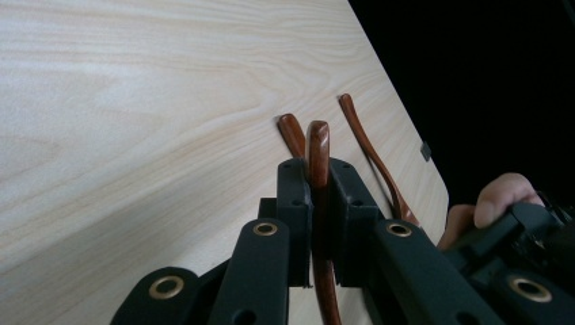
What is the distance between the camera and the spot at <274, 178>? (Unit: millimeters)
It's about 174 mm away.

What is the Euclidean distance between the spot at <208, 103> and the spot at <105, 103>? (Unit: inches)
I get 2.0 in.

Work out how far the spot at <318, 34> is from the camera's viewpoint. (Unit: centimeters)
31.0 cm.

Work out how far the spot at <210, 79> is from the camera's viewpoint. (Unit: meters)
It's roughly 0.166 m from the lens.

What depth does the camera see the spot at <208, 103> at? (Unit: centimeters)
The depth is 15.7 cm.

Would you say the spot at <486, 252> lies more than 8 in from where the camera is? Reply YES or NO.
NO

